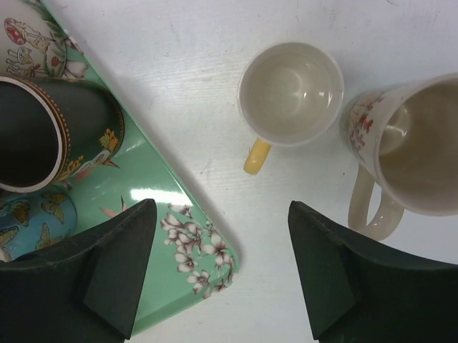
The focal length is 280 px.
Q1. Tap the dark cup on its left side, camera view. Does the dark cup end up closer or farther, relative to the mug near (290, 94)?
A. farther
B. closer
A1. B.

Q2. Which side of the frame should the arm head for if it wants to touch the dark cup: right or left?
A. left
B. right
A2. A.

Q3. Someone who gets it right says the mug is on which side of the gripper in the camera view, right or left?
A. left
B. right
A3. B.

